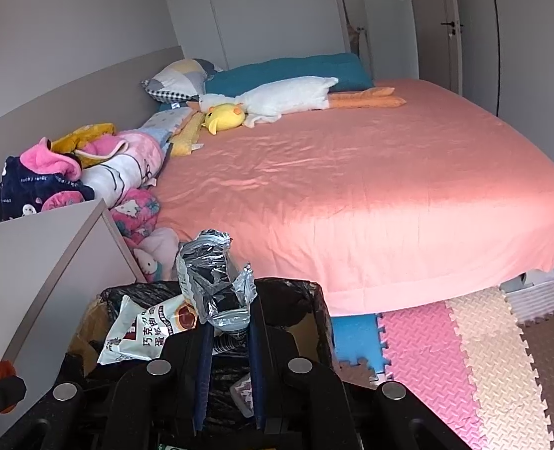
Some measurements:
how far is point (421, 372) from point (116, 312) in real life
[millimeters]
899 mm
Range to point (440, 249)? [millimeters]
851 mm
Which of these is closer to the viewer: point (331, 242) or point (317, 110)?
point (331, 242)
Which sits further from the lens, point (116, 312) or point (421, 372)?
point (421, 372)
